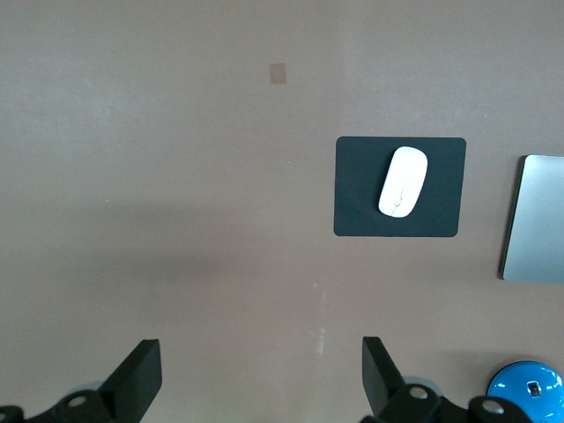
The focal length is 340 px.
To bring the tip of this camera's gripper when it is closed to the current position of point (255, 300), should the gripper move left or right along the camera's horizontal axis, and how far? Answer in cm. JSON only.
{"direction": "left", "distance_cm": 4.1}

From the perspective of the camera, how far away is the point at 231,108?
1.760 ft

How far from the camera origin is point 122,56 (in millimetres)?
524

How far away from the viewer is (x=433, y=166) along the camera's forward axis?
0.549 m

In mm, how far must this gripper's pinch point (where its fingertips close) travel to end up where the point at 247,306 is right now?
447

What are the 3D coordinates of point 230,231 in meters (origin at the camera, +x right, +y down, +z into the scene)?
(-0.091, 0.027, 0.572)

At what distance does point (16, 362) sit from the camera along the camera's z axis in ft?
2.040

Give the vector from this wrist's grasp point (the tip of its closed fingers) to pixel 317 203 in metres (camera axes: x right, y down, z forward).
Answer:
(0.064, -0.082, 0.398)

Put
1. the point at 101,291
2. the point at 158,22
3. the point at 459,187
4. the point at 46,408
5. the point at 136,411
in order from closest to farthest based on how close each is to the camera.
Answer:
the point at 136,411
the point at 158,22
the point at 459,187
the point at 101,291
the point at 46,408

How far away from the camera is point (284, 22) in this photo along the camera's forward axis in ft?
1.681

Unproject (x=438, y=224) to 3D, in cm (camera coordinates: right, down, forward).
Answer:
(25.6, 1.5, 56.7)

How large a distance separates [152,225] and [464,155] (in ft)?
1.723

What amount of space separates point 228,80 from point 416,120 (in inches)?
11.84

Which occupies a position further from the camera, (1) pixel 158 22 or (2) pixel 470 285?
(2) pixel 470 285

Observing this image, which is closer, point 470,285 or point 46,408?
point 470,285

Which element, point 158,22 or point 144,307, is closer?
point 158,22

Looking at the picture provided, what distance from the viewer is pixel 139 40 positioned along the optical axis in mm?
519

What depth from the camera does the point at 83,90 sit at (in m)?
0.533

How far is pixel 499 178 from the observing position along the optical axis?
551 mm

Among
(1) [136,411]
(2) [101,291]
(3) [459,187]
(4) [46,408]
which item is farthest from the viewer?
(4) [46,408]

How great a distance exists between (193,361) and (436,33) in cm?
67.9

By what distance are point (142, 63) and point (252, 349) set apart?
1.674 feet

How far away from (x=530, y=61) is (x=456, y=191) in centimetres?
22.2

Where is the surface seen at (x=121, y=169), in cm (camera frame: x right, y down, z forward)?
(-26.7, -7.5, 55.6)

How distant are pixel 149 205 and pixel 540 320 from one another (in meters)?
0.706

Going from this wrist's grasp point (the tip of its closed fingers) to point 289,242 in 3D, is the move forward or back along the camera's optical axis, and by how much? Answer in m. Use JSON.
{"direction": "forward", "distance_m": 0.411}

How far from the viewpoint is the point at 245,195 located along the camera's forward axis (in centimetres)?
56.1
